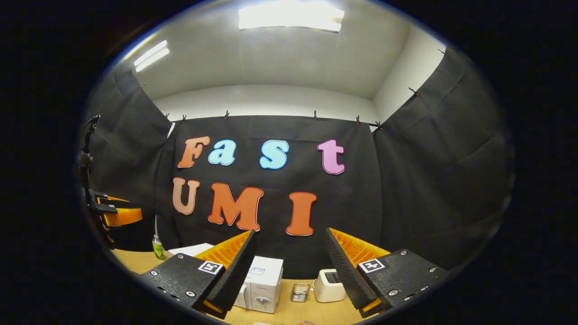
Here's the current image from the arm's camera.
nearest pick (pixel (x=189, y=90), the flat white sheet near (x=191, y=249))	flat white sheet near (x=191, y=249)
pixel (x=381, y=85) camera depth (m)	1.58
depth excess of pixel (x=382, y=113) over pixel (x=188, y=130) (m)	0.67
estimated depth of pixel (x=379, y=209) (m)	0.74
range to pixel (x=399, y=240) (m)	0.53
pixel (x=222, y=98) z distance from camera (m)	1.84
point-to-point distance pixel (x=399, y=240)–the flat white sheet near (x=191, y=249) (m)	1.07
